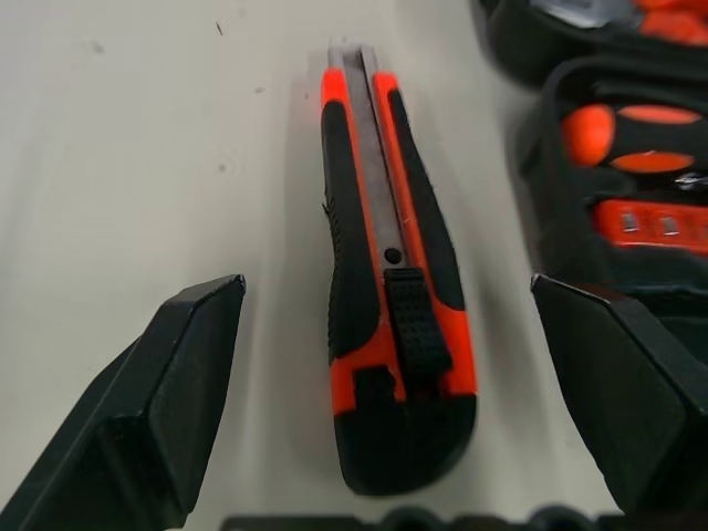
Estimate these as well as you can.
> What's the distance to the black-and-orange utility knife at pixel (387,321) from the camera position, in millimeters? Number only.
108
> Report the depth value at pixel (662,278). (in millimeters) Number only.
125
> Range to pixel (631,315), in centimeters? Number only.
7.2
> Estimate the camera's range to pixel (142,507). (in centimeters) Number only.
6.2
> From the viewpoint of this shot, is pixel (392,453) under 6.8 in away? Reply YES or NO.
YES.
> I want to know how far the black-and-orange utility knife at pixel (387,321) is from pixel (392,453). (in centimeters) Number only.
3.0
